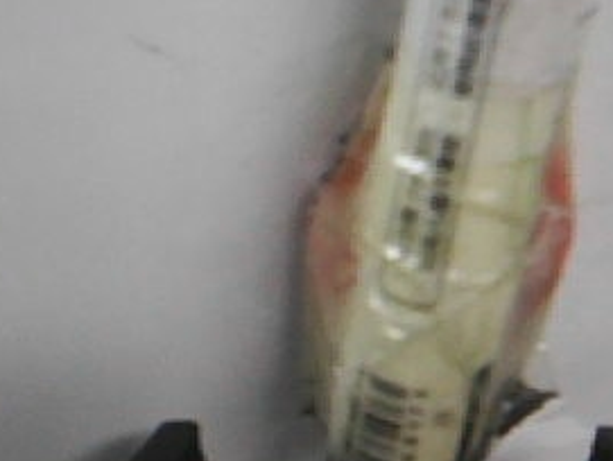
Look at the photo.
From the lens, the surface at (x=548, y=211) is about 113 mm away.
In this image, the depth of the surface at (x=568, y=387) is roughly 145 mm.
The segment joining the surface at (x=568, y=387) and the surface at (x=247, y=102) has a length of 60 mm.
